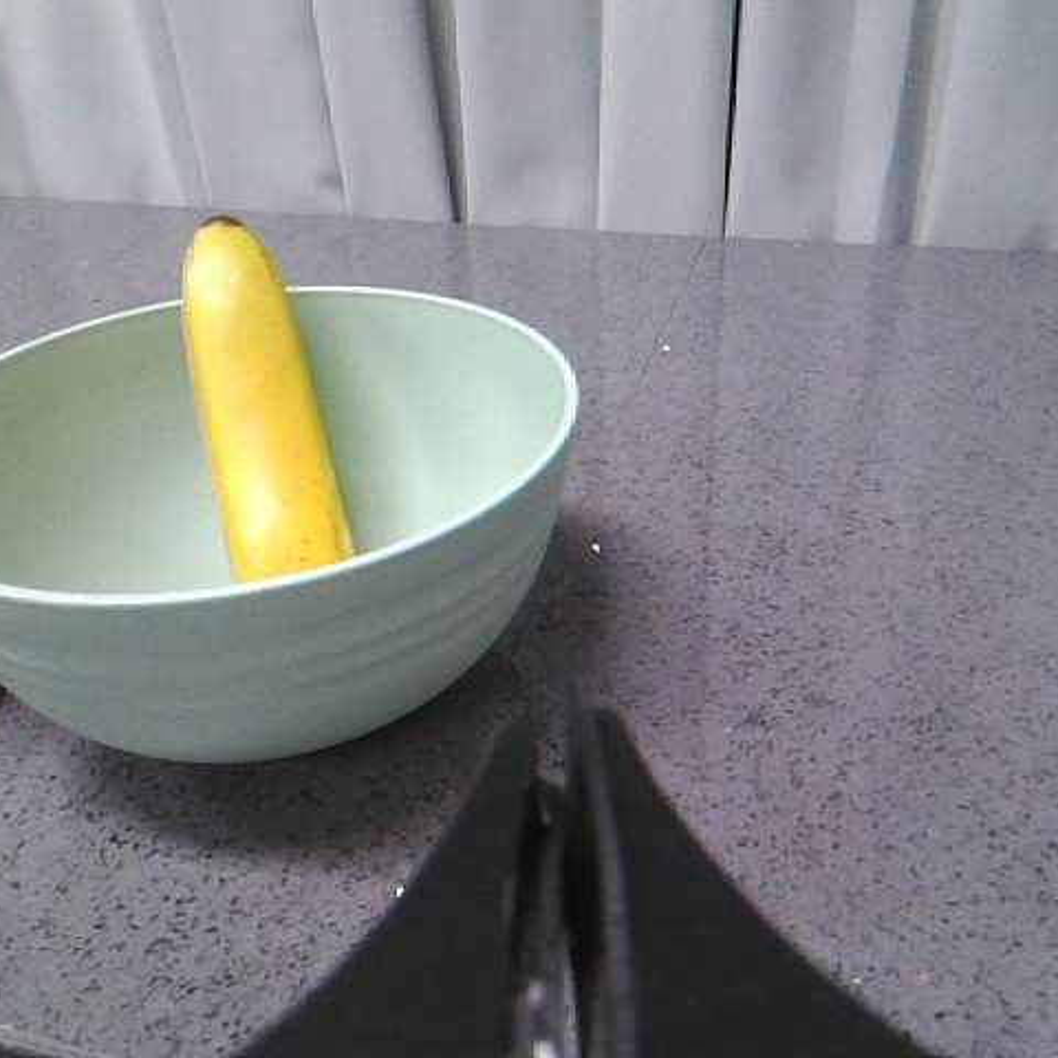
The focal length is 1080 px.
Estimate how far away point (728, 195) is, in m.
0.74
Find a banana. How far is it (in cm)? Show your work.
Location: (261, 417)
Endpoints: (198, 408), (312, 380)
Span in the image = √((312 - 198)² + (408 - 380)²) = 117 px
Real span ≈ 3.9 cm
Distance from the camera = focal length · real span / span in the image = 1080 · 3.9 / 117 = 36.0 cm
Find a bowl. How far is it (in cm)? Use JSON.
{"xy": [40, 494], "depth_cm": 36.3}
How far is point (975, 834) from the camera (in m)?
0.29
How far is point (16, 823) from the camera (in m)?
0.31
